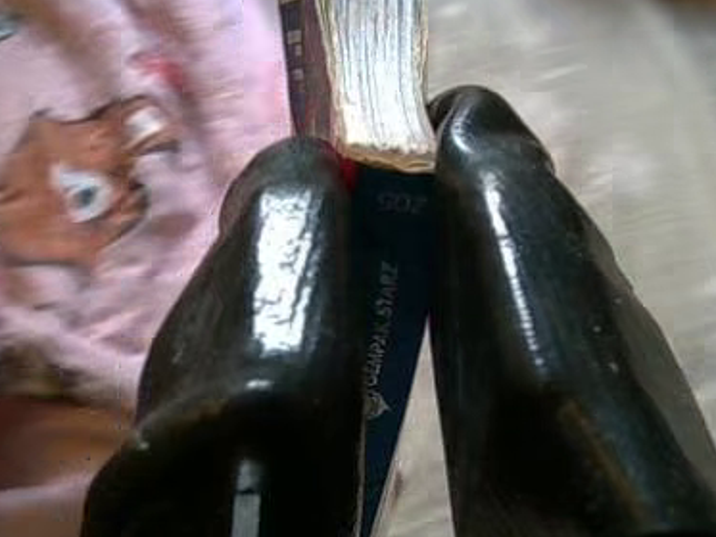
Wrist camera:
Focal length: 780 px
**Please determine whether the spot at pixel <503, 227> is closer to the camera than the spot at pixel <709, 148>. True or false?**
True

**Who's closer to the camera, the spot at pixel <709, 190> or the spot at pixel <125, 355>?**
spot at pixel <125, 355>

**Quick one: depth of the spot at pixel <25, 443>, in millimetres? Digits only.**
409

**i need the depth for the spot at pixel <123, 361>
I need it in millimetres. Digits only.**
428

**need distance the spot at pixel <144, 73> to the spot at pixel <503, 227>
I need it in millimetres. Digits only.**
625

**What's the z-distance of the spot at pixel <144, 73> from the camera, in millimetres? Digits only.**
640

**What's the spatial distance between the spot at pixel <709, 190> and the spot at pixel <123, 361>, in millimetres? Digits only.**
391

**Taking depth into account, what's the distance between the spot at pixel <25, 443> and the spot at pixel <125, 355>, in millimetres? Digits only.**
68

